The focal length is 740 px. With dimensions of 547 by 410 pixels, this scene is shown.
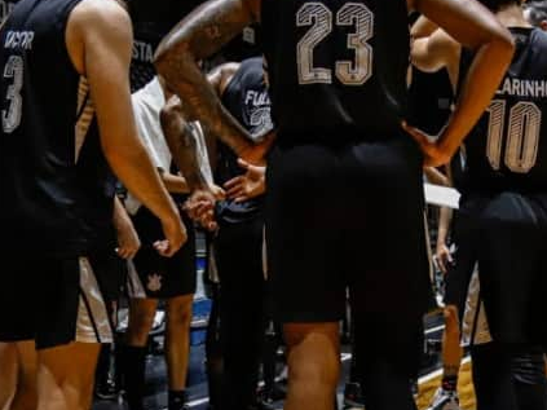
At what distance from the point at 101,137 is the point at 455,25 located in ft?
3.08

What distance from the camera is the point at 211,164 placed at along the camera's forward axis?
11.4ft

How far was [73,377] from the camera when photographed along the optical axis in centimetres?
197

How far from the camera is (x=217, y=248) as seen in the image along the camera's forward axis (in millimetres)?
2614

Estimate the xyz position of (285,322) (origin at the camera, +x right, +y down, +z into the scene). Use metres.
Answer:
(0.03, 0.26, 1.69)

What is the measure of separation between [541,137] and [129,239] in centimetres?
130

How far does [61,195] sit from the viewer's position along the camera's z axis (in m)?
1.97

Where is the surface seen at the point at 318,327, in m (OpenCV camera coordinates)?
(0.11, 0.28, 1.71)

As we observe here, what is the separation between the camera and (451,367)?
4093 millimetres

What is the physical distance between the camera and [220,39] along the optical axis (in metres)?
1.84

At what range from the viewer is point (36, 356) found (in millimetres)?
2113

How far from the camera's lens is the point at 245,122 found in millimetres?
2955

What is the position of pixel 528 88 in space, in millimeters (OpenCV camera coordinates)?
(765, -349, 2156)

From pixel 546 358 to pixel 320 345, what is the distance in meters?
1.14

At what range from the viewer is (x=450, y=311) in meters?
3.82

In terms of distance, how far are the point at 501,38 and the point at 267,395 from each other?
129 inches

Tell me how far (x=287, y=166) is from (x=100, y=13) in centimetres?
67
